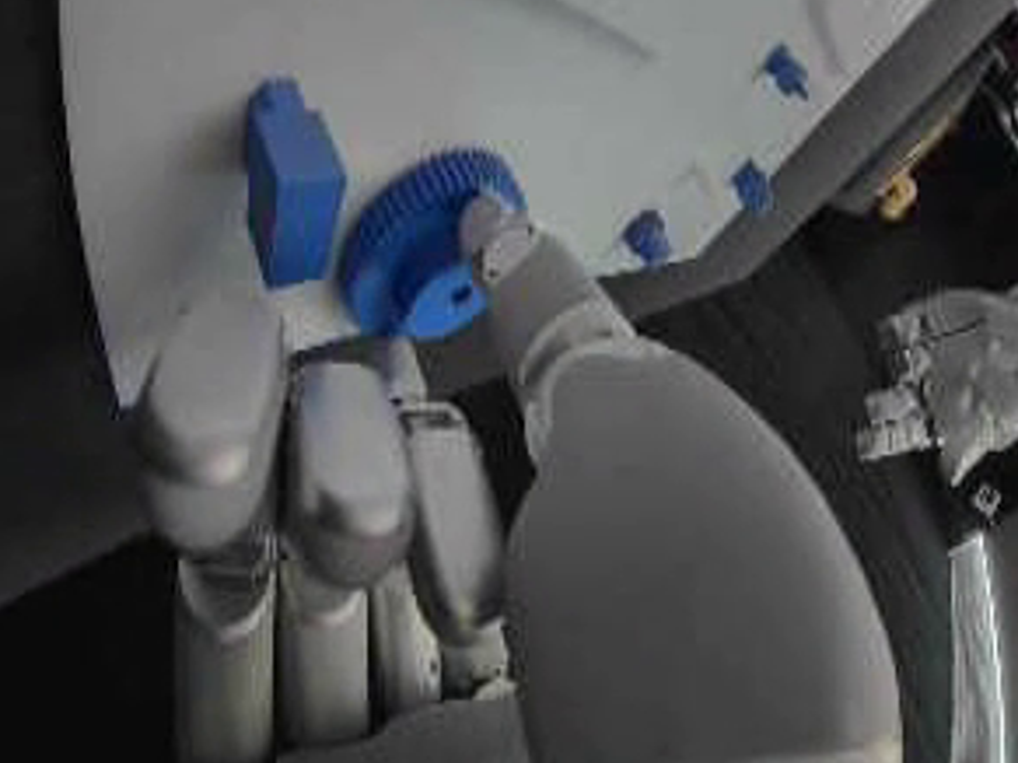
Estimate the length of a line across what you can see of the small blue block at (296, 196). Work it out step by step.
Physical size ~ 3.1 cm
Endpoints: (285, 83), (305, 282)
Size in pixels = sqrt((305 - 285)**2 + (282 - 83)**2) = 200 px
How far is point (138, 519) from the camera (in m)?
0.167
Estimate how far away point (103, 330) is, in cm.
8.7
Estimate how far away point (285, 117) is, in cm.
7.1
